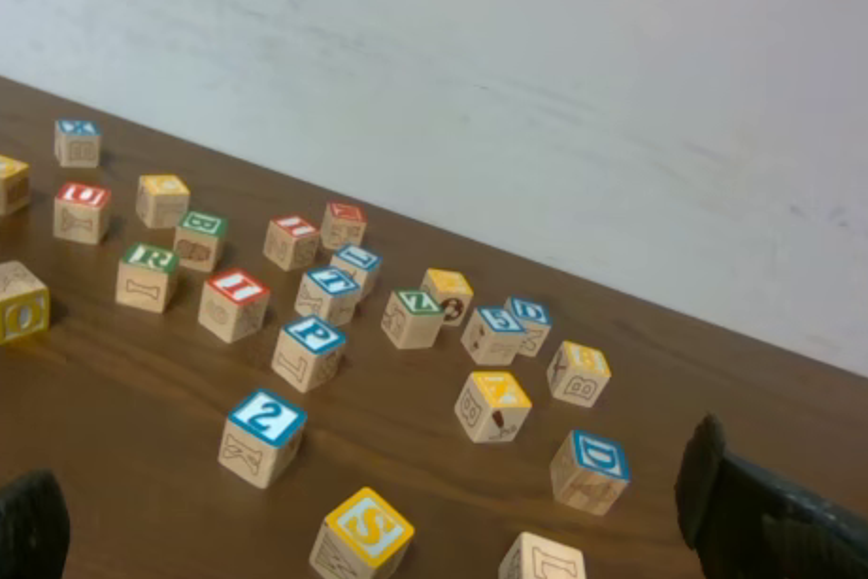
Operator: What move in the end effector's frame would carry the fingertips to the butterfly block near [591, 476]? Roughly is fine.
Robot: right 12 cm, down 16 cm, forward 19 cm
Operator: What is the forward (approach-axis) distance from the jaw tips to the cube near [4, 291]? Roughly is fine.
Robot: 22 cm
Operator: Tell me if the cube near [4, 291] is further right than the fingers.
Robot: no
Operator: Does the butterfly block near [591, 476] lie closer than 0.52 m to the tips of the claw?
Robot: yes
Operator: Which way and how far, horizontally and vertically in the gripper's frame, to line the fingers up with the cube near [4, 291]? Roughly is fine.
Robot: left 19 cm, down 6 cm
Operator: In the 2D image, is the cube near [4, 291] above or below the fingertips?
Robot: above
